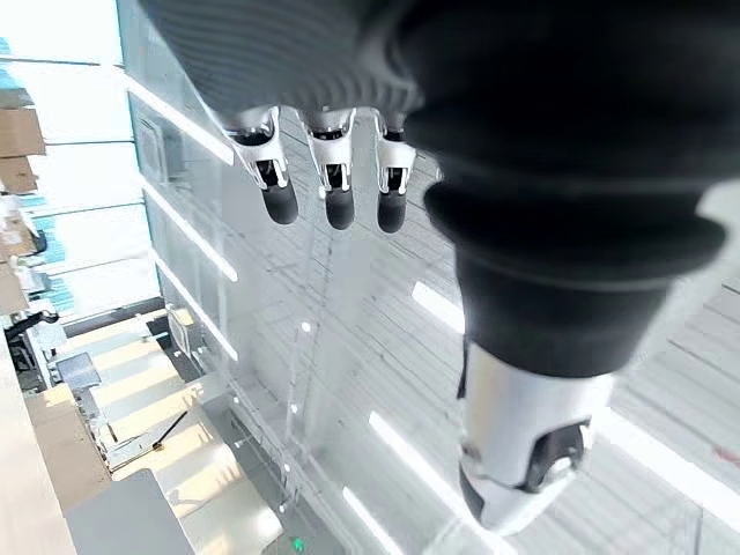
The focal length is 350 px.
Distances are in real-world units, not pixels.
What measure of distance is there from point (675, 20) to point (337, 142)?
0.381 feet

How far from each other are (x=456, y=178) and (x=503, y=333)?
0.091 feet

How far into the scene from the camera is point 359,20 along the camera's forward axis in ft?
0.163

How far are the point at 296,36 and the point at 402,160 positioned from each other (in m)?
0.107

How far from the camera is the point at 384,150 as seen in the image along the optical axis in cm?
15.1

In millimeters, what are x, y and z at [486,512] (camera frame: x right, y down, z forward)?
(30, 65, 101)

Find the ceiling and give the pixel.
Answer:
[288,382]

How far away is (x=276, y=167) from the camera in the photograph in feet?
0.458

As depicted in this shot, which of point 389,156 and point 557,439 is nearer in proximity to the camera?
point 557,439

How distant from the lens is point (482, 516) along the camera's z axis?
104 mm

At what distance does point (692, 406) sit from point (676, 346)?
34.3cm

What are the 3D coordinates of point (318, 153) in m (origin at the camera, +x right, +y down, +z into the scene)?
(-0.026, -0.056, 0.146)

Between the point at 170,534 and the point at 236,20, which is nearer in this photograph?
the point at 236,20

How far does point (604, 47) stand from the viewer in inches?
1.53

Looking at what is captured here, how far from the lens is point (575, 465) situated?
3.24 inches

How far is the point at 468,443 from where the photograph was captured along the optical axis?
9.0 cm

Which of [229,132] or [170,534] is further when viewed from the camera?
[170,534]

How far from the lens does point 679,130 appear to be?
0.132ft
